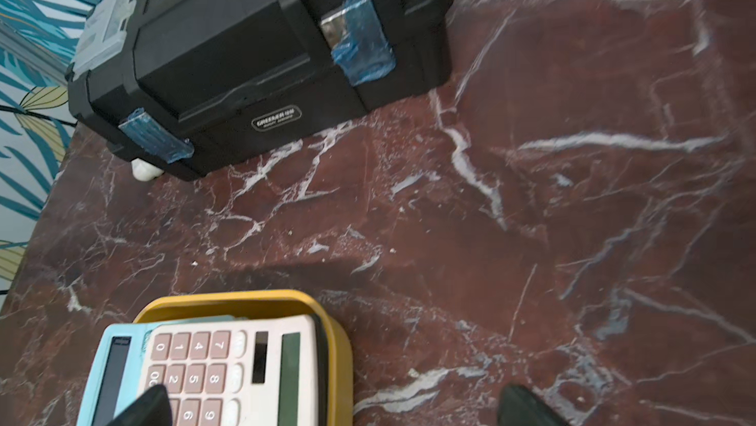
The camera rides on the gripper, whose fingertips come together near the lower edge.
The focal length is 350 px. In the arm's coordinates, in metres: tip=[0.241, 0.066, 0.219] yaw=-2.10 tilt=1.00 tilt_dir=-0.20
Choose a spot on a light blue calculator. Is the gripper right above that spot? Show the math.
Light blue calculator: pixel (110, 395)
Spot straight below the gripper: (458, 395)
Error right in the picture ≈ -0.285 m
Error up in the picture ≈ -0.003 m
Picture right, in the arm's axes = (cos(yaw), sin(yaw)) = (cos(-2.10), sin(-2.10)) = (-0.505, -0.863)
Picture up, in the arm's axes = (-sin(yaw), cos(yaw)) = (0.863, -0.505)
Move = error right · picture right + error up · picture up = -0.285 · (-0.505, -0.863) + (-0.003) · (0.863, -0.505) = (0.141, 0.247) m
Goal = tip + move = (0.241, 0.066) + (0.141, 0.247) = (0.382, 0.313) m
Distance to move = √(0.141² + 0.247²) = 0.284 m
Lined up (within 0.02 m)? 0.284 ≥ 0.02, so no
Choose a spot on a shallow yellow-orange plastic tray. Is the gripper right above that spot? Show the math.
Shallow yellow-orange plastic tray: pixel (264, 303)
Spot straight below the gripper: (458, 395)
Error right in the picture ≈ -0.151 m
Error up in the picture ≈ 0.068 m
Picture right, in the arm's axes = (cos(yaw), sin(yaw)) = (cos(-2.10), sin(-2.10)) = (-0.505, -0.863)
Picture up, in the arm's axes = (-sin(yaw), cos(yaw)) = (0.863, -0.505)
Move = error right · picture right + error up · picture up = -0.151 · (-0.505, -0.863) + 0.068 · (0.863, -0.505) = (0.135, 0.096) m
Goal = tip + move = (0.241, 0.066) + (0.135, 0.096) = (0.376, 0.162) m
Distance to move = √(0.135² + 0.096²) = 0.166 m
Lined up (within 0.02 m)? 0.166 ≥ 0.02, so no
